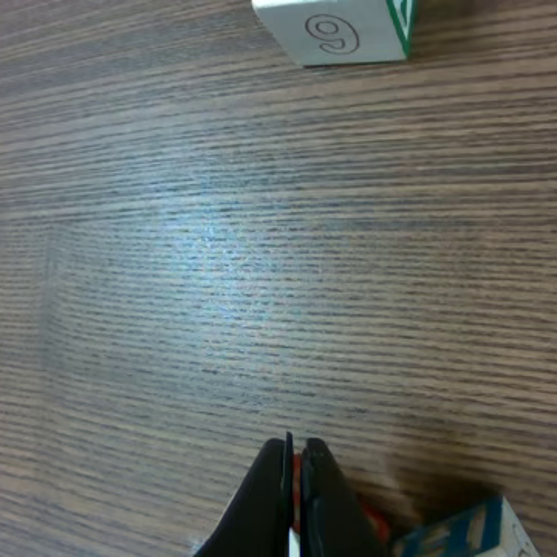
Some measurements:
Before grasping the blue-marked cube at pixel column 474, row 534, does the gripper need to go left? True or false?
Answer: False.
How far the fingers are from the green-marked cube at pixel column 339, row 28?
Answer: Right now, the green-marked cube at pixel column 339, row 28 is 95 millimeters from the gripper tips.
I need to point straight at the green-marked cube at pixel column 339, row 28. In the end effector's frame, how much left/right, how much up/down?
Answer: The alignment correction needed for the green-marked cube at pixel column 339, row 28 in the gripper frame is 10 millimeters right and 75 millimeters up.
